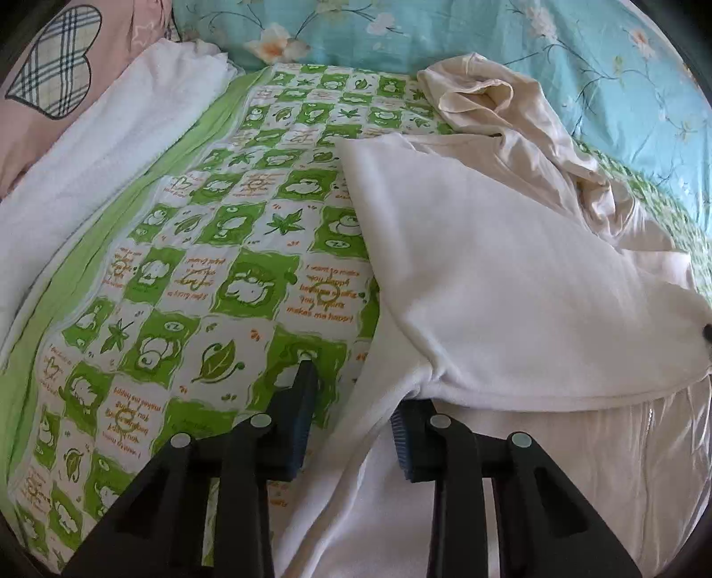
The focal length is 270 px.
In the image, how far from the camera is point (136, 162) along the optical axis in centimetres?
21.7

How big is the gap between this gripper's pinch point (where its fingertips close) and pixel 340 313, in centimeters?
3.1

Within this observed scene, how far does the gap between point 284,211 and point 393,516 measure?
0.630 ft

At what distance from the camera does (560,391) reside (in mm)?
102

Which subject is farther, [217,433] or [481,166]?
[481,166]

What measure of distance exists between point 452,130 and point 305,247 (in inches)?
9.42

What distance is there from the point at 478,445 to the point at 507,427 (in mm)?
55

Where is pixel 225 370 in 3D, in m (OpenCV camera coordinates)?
(-0.062, 0.035, 0.122)

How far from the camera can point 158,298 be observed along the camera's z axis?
0.142m

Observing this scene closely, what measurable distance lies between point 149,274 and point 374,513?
0.631 feet

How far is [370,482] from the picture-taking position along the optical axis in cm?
9.5

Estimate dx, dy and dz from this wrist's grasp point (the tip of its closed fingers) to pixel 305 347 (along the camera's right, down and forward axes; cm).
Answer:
(-2.2, -1.1, 0.1)

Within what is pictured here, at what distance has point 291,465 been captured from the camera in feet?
0.212

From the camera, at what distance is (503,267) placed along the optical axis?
0.446ft

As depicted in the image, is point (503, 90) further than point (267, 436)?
Yes

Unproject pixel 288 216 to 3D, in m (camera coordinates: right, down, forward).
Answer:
(-0.043, -0.057, 0.182)

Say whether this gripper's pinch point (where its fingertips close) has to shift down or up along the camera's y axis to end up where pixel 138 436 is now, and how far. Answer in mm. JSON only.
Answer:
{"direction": "down", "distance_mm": 35}

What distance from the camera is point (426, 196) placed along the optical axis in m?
0.163

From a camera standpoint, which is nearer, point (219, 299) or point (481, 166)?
point (219, 299)

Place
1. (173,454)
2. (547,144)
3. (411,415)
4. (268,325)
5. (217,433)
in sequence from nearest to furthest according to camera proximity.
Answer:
(173,454)
(411,415)
(217,433)
(268,325)
(547,144)

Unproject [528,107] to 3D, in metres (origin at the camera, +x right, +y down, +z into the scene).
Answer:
(0.230, -0.249, 0.234)

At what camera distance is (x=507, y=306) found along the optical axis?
0.406 feet

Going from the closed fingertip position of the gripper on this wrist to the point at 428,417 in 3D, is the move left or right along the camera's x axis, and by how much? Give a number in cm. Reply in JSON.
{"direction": "right", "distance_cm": 2.6}

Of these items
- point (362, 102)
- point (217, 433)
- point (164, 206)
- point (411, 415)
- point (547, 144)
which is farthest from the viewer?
point (362, 102)

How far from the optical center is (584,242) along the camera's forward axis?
16.2 cm

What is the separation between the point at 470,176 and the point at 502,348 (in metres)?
0.137

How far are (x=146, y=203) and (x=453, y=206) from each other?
25.7 cm
